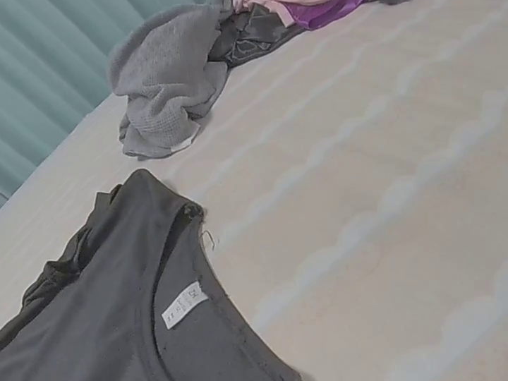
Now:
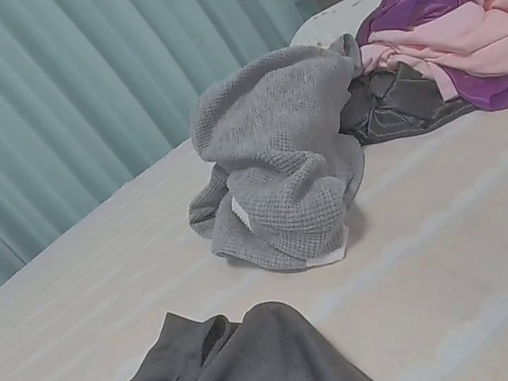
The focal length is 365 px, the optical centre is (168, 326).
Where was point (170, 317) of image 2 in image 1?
[98, 195]
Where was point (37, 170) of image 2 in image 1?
[6, 112]
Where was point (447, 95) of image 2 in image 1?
[287, 23]
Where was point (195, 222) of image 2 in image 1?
[122, 137]
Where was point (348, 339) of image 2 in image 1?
[177, 183]
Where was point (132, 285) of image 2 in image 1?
[84, 187]
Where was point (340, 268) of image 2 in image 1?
[187, 149]
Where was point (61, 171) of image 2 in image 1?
[28, 109]
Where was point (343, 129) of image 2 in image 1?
[213, 59]
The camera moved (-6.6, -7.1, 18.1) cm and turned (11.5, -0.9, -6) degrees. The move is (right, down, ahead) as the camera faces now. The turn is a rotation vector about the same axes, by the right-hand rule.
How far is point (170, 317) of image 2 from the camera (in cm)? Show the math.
In image 1: (98, 195)
Lens distortion: too large to triangulate
Depth ~ 26.3 cm
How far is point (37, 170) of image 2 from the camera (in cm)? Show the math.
In image 1: (6, 112)
Lens distortion: too large to triangulate
Depth ~ 133.7 cm
